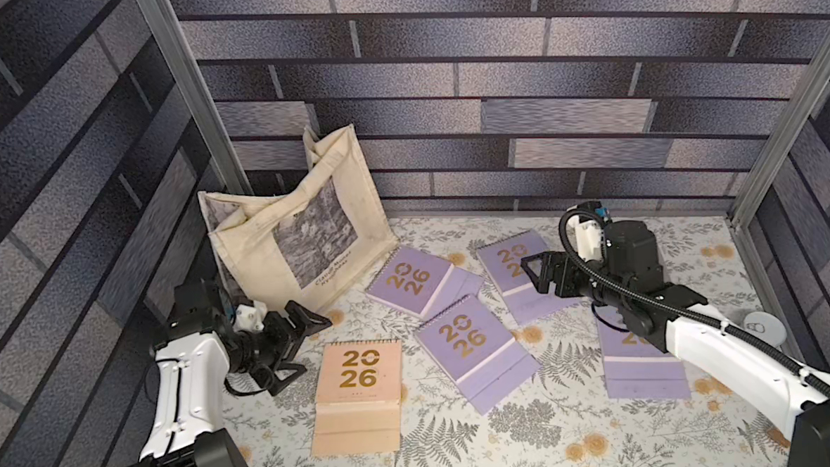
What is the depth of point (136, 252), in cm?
84.5
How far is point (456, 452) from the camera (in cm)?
87.8
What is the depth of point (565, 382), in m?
0.96
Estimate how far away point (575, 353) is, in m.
1.00
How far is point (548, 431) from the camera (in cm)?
90.6
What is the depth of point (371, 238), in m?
1.13
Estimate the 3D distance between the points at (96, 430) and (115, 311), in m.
0.18
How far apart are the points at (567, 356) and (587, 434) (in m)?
0.16
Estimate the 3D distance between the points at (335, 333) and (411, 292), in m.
0.17
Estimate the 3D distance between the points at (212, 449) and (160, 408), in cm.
9.1
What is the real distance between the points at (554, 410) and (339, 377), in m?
0.40
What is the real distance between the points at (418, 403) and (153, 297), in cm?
50.2
